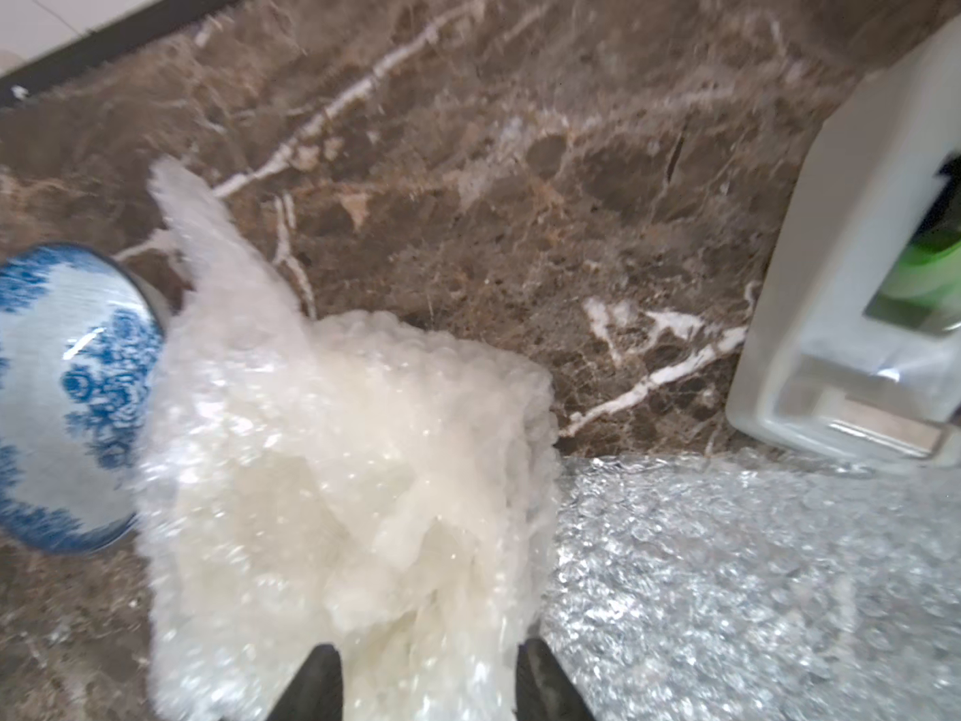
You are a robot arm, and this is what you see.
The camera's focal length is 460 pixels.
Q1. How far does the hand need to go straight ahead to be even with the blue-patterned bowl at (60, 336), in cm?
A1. 14.3

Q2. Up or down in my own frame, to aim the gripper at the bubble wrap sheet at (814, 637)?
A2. down

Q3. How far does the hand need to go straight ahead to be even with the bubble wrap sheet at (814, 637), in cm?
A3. 5.2

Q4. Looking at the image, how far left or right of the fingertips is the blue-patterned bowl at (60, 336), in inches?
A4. left 6.9

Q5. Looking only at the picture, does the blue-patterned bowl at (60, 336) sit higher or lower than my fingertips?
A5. higher

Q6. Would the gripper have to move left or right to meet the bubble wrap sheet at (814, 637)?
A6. right

